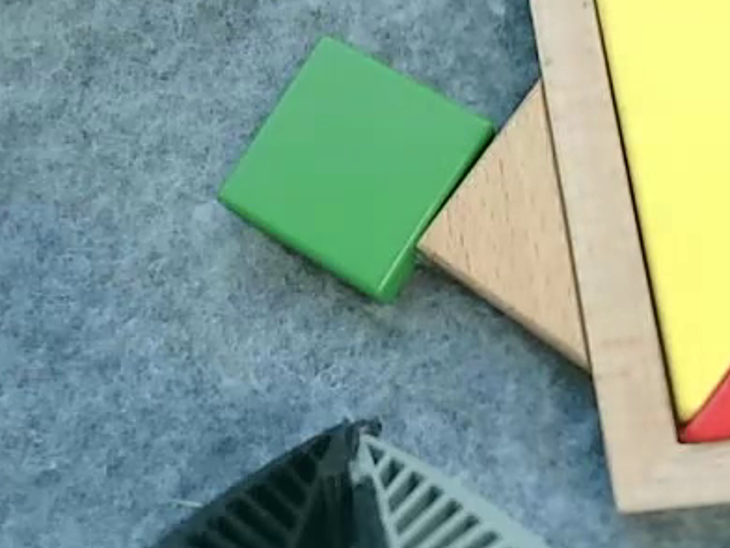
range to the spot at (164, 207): 16 centimeters
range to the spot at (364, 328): 15 centimeters
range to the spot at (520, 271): 13 centimeters
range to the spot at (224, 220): 16 centimeters
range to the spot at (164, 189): 16 centimeters
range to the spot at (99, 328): 16 centimeters
